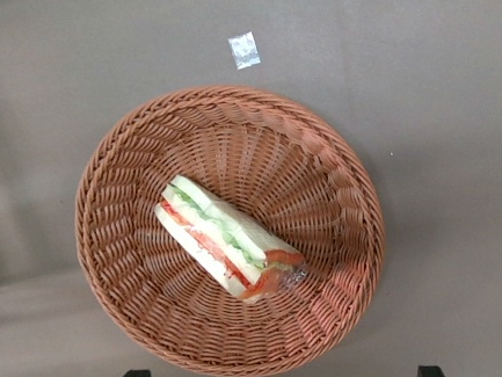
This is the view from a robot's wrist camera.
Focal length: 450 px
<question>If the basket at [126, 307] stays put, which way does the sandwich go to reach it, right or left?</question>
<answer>left</answer>
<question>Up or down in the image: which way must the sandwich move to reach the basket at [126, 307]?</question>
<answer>down</answer>
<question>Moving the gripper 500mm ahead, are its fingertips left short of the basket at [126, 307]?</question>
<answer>no</answer>
